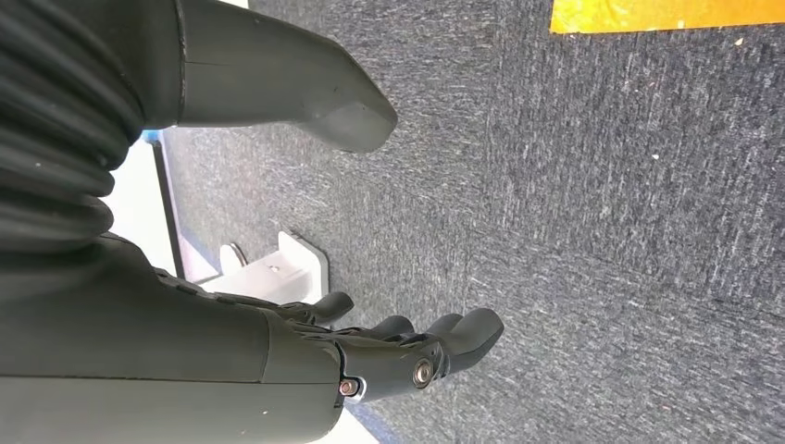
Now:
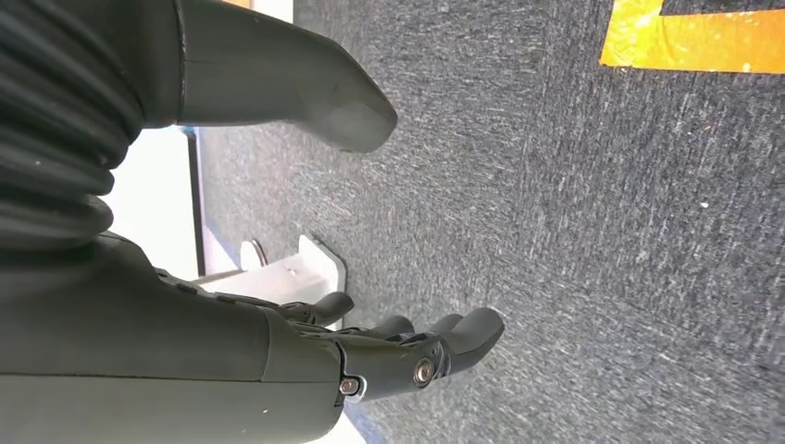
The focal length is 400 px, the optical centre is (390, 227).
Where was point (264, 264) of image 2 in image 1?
[245, 264]
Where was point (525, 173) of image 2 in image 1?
[490, 145]
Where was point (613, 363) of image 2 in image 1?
[588, 316]
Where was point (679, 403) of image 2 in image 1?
[650, 344]
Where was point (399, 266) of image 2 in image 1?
[379, 251]
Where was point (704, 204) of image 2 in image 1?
[656, 156]
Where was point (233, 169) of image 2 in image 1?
[204, 174]
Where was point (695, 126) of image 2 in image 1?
[641, 83]
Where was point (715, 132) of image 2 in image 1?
[659, 88]
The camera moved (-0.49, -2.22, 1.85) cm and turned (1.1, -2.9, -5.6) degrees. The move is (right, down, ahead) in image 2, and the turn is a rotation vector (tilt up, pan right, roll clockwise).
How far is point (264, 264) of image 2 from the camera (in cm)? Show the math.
Match in image 1: (245, 264)
Lens distortion: small
With the camera's turn undone = (245, 264) rotated by (-1.1, 2.9, 5.6) degrees = (264, 258)
Shift in y = 258 - 264 = -6 px, too small to triangulate
Depth ≈ 216.9 cm
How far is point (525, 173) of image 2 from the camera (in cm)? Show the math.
Match in image 1: (490, 145)
Lens distortion: small
With the camera's turn undone = (490, 145) rotated by (-1.1, 2.9, 5.6) degrees = (519, 163)
Shift in y = 163 - 173 = -10 px
Pixels from centre = 163 - 227 = -64 px
Depth = (focal length * move down - pixels from centre * move ahead) / shift = (400 * (-2.22) - (-64) * 1.85) / (-10) = (-888 - (-118.4)) / (-10) = -769.6 / (-10) = 77.0 cm
